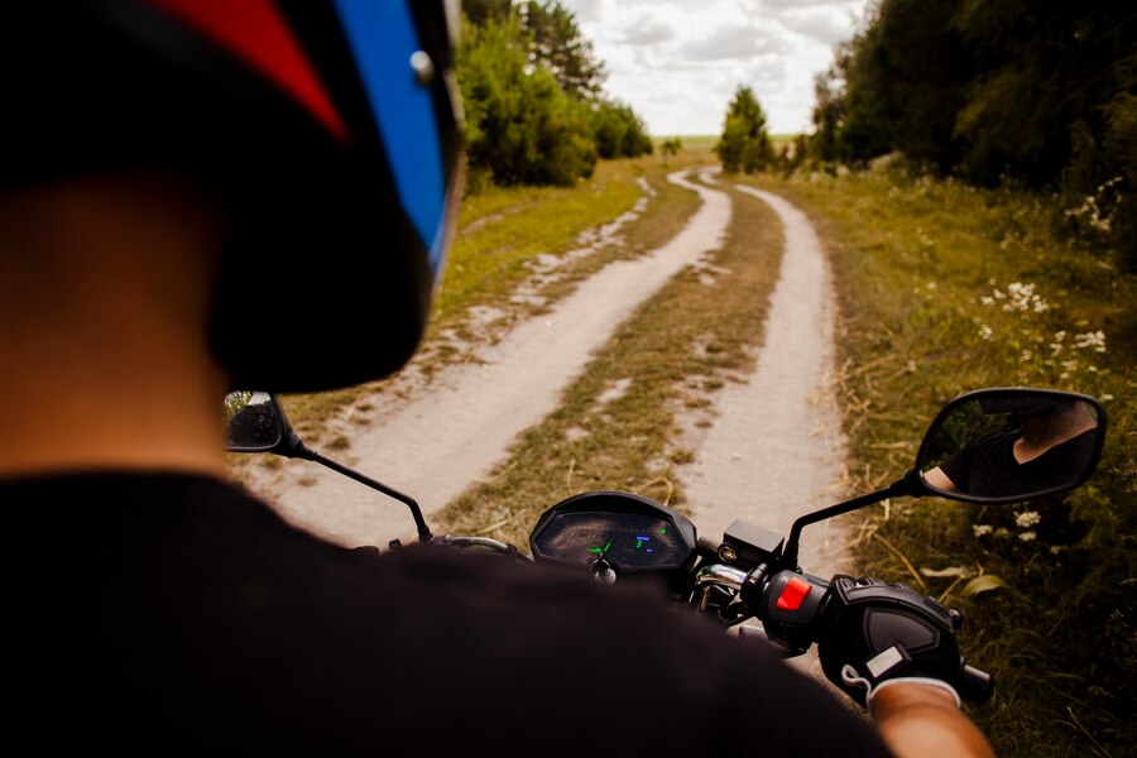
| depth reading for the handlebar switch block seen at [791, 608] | 73 centimetres. |
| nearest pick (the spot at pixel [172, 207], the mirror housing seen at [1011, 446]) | The spot at pixel [172, 207]. |
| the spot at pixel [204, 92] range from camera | 35 centimetres. |
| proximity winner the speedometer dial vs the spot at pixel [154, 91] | The spot at pixel [154, 91]. |
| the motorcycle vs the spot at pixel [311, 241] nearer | The spot at pixel [311, 241]. |
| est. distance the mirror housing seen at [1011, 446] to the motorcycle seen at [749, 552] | 24 centimetres. |
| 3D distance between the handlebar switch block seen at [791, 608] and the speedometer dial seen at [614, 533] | 17 centimetres. |
